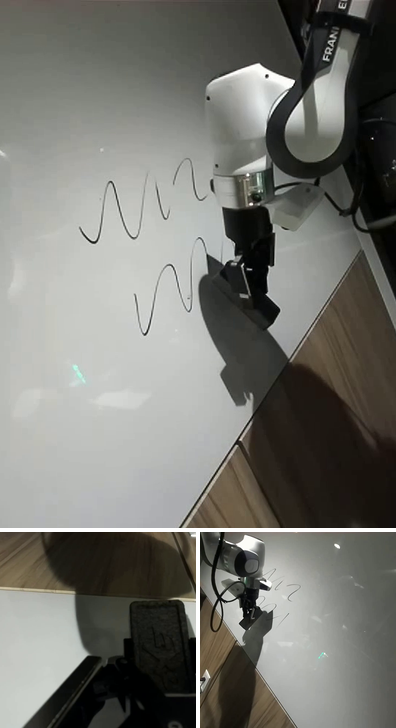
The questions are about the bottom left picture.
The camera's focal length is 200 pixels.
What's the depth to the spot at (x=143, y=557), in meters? I'd estimate 0.517 meters.
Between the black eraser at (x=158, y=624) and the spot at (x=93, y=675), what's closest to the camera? The spot at (x=93, y=675), I think.
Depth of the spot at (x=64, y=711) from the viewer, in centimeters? The spot at (x=64, y=711) sits about 8.6 centimeters away.
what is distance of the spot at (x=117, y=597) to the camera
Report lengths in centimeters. Roughly 38.3 centimeters from the viewpoint.
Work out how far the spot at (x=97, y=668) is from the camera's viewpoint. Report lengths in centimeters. Roughly 11.5 centimeters.
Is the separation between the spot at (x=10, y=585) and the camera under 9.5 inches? no
